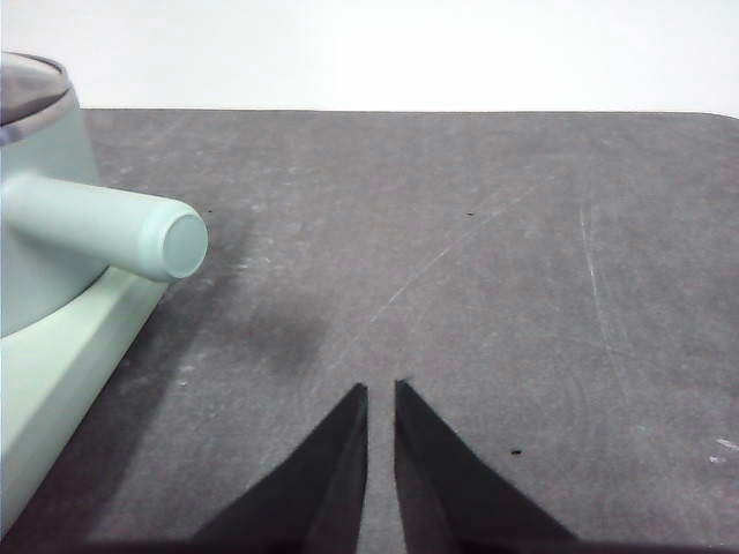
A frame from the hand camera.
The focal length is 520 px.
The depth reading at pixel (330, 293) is thirty-five centimetres.
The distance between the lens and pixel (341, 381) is twenty-eight centimetres.
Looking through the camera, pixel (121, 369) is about twenty-nine centimetres away.
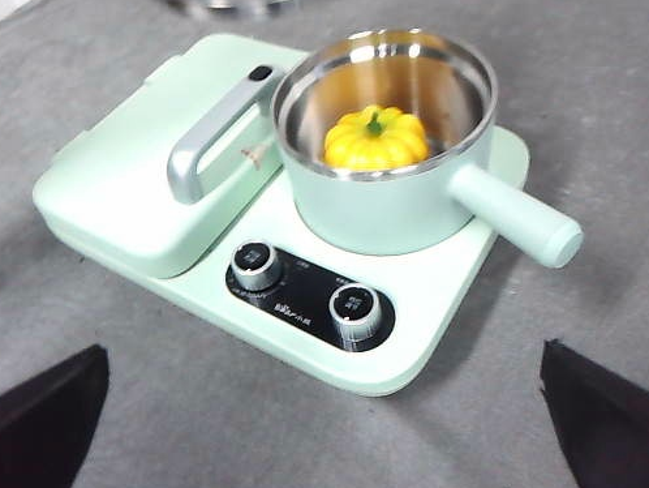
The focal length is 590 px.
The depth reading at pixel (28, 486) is ten centimetres.
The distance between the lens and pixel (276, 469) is forty centimetres.
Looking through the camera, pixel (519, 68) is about sixty-one centimetres away.
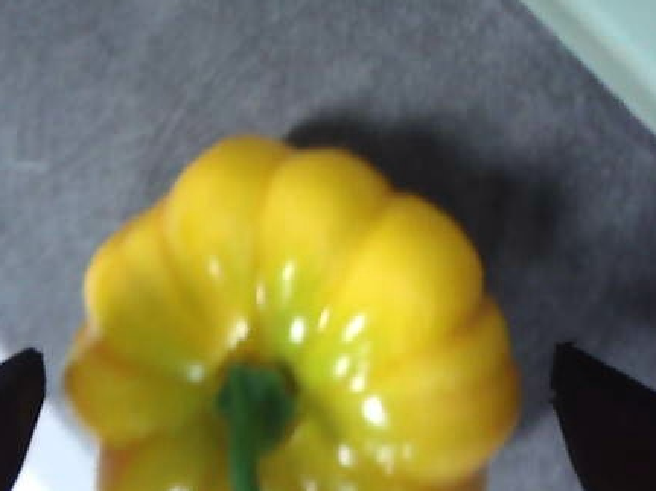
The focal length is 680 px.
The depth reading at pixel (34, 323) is eighteen centimetres.
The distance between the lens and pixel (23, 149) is seventeen centimetres.
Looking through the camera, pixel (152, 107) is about sixteen centimetres away.
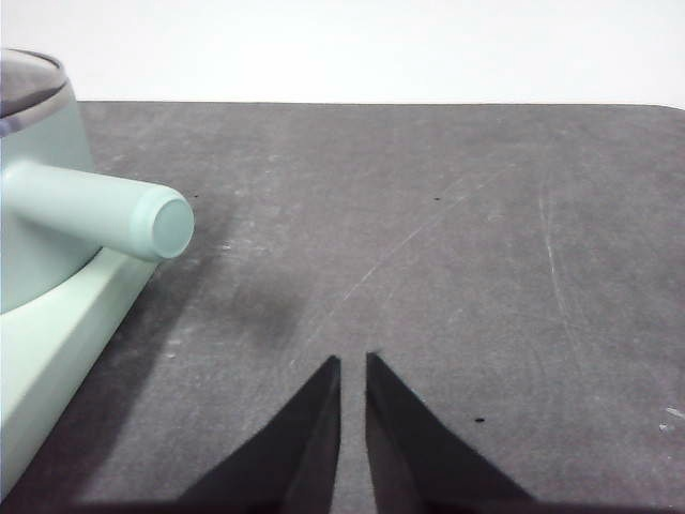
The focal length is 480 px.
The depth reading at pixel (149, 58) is sixty-six centimetres.
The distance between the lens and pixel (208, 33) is sixty-four centimetres.
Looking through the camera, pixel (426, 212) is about forty-two centimetres away.
